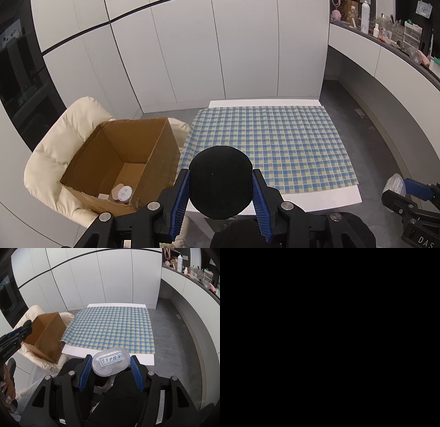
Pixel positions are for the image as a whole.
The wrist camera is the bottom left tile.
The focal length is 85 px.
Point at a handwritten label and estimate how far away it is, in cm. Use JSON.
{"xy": [111, 361], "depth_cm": 12.2}
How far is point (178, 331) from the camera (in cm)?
102.7
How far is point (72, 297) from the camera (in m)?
1.399
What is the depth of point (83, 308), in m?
1.607
